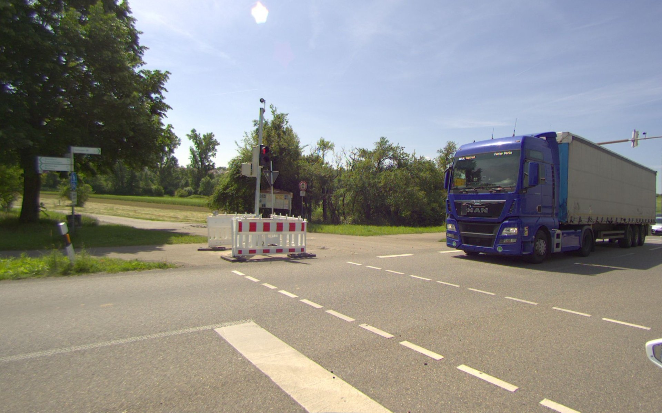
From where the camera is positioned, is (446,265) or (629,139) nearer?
(446,265)

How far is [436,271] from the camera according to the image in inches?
322

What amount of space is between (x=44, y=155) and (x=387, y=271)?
13.9 meters

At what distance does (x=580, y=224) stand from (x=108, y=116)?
59.9ft

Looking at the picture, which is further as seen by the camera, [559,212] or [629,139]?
[629,139]

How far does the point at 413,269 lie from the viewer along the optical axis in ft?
26.9

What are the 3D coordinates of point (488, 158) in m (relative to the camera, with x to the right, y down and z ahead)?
(4.96, -1.56, 10.87)

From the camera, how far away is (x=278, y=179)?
2226 centimetres

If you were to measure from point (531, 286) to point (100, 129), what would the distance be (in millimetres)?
16821

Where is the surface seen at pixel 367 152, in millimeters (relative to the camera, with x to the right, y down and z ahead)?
(2774, -4502, 28031)

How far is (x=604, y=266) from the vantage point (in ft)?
31.6

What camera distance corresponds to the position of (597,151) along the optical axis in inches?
511

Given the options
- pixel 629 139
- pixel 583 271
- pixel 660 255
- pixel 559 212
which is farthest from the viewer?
pixel 629 139

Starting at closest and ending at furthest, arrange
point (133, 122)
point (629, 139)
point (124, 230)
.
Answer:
point (124, 230)
point (133, 122)
point (629, 139)

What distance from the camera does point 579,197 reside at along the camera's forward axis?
11.7 metres

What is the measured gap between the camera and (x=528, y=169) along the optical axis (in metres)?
9.78

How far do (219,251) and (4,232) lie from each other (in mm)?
9678

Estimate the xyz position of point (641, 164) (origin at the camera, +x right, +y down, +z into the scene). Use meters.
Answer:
(15.98, -2.22, 17.64)

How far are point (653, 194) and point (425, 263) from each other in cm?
1921

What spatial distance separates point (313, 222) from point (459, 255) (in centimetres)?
1357

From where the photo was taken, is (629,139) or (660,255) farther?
(629,139)

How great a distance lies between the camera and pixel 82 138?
45.4 feet

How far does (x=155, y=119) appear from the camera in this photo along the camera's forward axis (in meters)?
15.5
